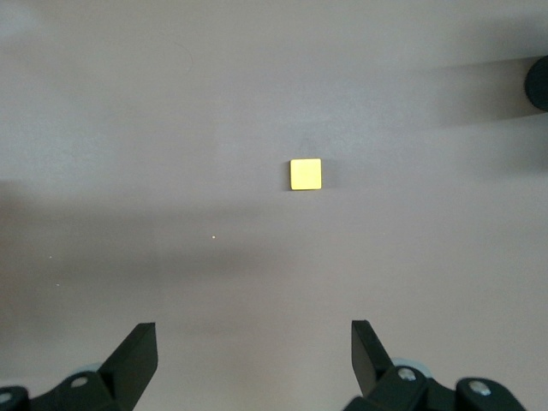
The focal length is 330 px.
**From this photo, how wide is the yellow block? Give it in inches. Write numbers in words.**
two inches

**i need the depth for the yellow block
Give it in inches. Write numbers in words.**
twenty-two inches

